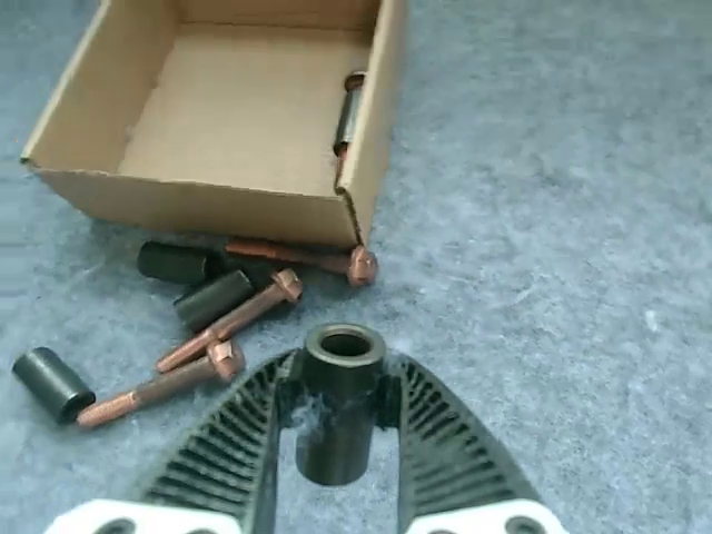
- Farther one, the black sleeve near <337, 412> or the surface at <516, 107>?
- the surface at <516, 107>
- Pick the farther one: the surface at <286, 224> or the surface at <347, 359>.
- the surface at <286, 224>
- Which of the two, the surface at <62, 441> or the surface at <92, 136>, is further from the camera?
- the surface at <92, 136>
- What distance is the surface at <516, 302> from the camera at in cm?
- approx. 22.3 cm
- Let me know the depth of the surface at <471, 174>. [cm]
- approx. 25.5 cm
